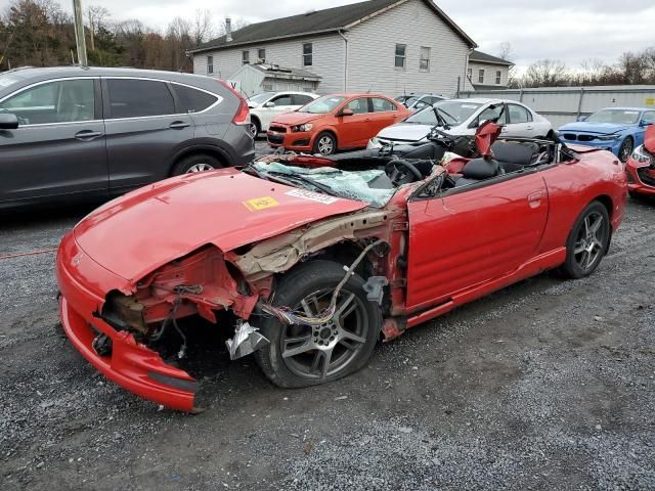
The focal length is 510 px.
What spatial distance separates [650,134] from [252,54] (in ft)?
87.3

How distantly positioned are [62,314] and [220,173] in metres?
1.44

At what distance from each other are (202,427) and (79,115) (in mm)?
4529

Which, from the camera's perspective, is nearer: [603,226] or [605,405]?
[605,405]

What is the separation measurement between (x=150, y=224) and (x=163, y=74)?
4183 millimetres

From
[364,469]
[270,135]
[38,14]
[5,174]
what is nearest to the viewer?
[364,469]

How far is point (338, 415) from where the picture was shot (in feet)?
8.79

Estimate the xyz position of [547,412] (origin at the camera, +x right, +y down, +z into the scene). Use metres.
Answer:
(1.18, 0.90, 2.75)

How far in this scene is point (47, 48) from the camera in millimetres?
37250

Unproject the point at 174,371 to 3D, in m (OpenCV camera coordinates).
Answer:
(-0.73, 0.61, 2.45)

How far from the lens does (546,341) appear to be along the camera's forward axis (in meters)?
3.56

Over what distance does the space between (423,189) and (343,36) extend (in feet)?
78.7

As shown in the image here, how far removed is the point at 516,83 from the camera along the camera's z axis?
49812 mm

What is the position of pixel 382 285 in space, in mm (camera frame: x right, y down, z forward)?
(309, 228, 2885)

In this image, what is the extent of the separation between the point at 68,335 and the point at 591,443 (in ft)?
9.04

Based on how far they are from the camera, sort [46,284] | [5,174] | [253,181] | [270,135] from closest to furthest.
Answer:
1. [253,181]
2. [46,284]
3. [5,174]
4. [270,135]

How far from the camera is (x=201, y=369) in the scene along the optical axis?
120 inches

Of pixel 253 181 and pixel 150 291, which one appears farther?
pixel 253 181

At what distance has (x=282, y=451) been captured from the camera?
241 centimetres

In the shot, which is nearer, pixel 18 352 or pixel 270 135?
pixel 18 352

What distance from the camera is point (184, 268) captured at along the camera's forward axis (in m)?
2.51

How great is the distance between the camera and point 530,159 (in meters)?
4.31

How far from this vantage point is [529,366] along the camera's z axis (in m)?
3.22
